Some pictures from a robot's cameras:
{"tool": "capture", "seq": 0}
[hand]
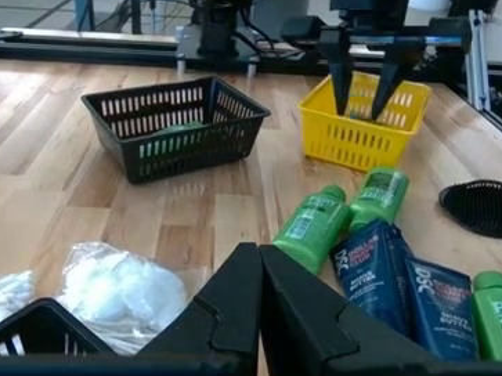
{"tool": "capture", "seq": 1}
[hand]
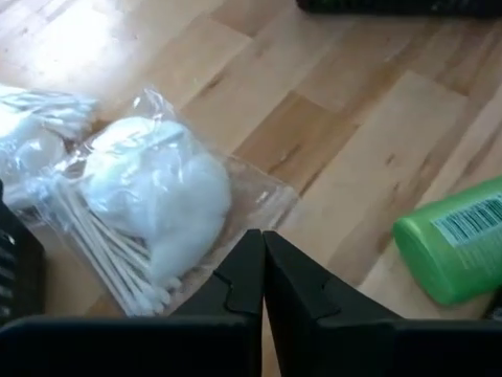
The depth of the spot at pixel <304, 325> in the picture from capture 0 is 6.8 cm.
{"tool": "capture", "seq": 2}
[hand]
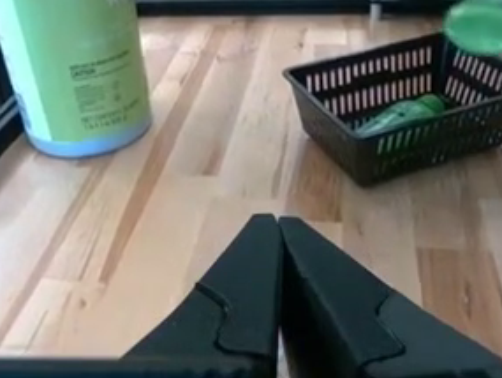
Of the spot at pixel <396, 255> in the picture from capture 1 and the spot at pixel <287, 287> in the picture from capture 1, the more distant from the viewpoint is the spot at pixel <396, 255> in the picture from capture 1.
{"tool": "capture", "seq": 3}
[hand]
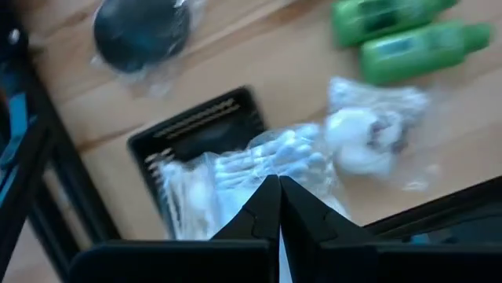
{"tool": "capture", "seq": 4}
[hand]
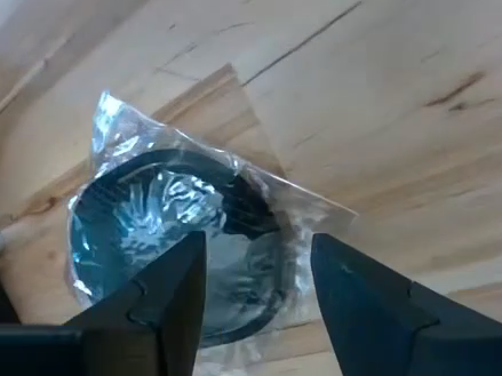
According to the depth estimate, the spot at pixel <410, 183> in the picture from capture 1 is 16.9 cm from the camera.
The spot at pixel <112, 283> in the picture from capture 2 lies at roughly 34.1 cm from the camera.
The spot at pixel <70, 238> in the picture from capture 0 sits 33.2 cm from the camera.
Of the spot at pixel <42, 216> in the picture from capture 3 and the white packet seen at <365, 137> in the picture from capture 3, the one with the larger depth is the spot at pixel <42, 216> in the picture from capture 3.
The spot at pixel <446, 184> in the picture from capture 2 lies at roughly 39.8 cm from the camera.
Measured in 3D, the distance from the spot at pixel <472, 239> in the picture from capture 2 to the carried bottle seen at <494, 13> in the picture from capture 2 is 14.1 cm.
